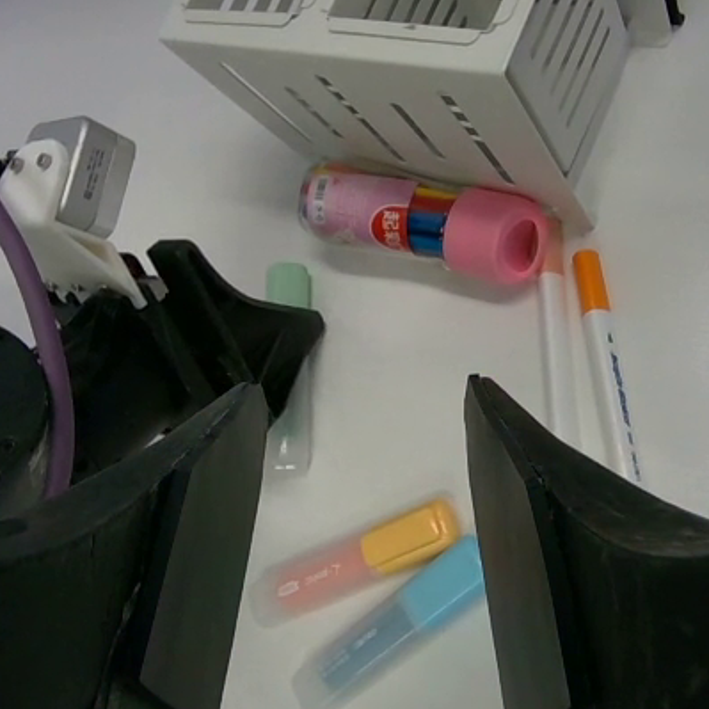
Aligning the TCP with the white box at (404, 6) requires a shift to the right.
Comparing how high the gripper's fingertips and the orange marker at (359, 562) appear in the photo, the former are higher.
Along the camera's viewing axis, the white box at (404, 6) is 12.0 inches out.
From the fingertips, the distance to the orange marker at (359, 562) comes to 8.3 inches.
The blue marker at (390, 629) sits 8.2 inches from the gripper's fingertips.
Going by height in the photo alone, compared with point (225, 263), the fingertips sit lower.
